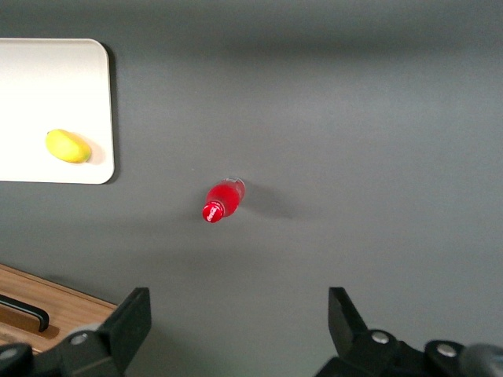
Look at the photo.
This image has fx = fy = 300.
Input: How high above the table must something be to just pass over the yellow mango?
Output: Approx. 4 centimeters
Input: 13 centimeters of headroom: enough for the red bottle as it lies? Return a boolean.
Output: False
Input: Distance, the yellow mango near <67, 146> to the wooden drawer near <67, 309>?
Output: Approx. 32 centimeters
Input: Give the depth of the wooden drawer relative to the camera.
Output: Approx. 59 centimeters
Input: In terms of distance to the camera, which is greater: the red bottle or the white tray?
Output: The white tray
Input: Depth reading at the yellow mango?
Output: Approx. 55 centimeters
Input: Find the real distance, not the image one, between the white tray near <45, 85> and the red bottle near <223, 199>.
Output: Approx. 43 centimeters
